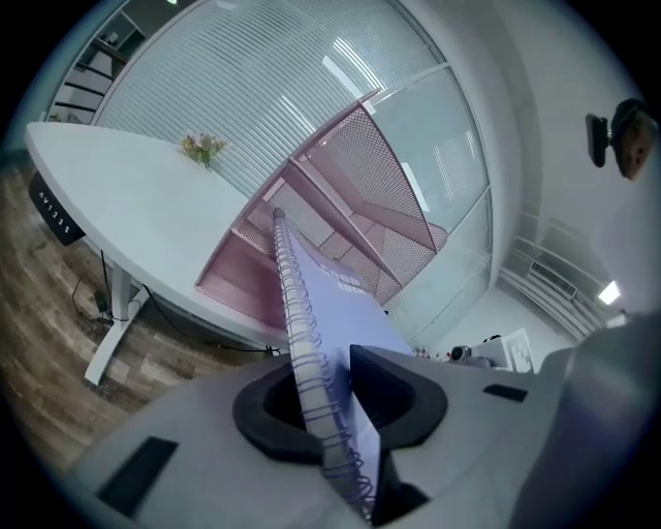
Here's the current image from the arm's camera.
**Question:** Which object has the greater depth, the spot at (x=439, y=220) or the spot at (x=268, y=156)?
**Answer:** The spot at (x=439, y=220).

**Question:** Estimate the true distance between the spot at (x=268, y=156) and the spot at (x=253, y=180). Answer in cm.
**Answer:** 12 cm.

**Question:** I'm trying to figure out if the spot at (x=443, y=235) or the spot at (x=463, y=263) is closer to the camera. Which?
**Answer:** The spot at (x=443, y=235).

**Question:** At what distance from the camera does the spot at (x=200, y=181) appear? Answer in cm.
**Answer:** 33 cm.

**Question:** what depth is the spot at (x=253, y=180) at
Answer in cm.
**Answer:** 57 cm.

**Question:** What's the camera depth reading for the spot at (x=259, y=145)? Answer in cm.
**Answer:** 51 cm.

